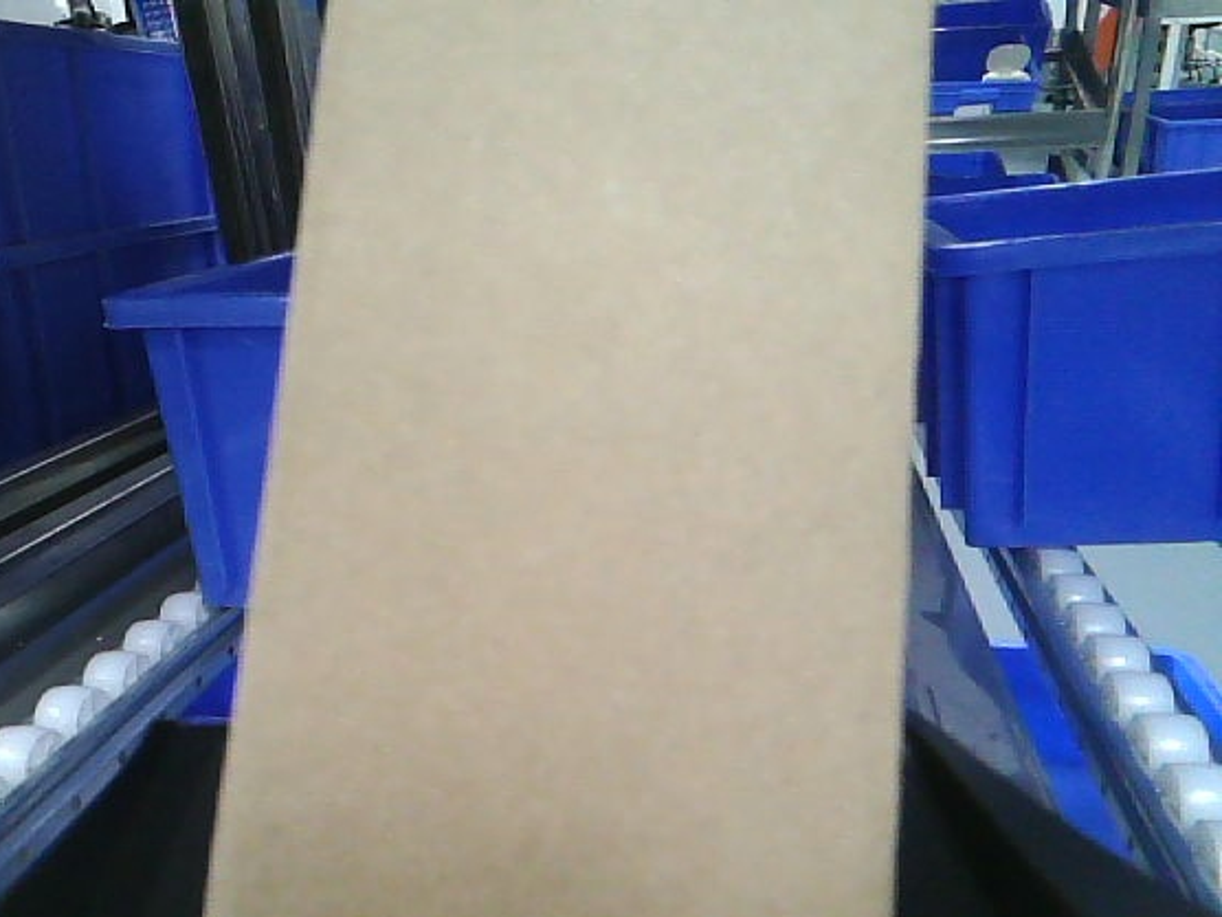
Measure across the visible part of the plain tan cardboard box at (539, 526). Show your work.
Real size ~ 4.8 cm
Edges: (266, 514), (903, 542)
Size in the image = sqrt((903 - 266)**2 + (542 - 514)**2) = 638 px
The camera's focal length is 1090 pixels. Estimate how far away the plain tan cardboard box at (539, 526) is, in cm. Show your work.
Distance = focal length * real size / size in the image = 1090 * 4.8 / 638 = 8.2 cm
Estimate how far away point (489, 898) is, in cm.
7.9
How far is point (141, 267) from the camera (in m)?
0.953
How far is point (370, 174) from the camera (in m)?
0.085
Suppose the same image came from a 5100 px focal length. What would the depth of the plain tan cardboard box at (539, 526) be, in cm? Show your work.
Distance = focal length * real size / size in the image = 5100 * 4.8 / 638 = 38.4 cm
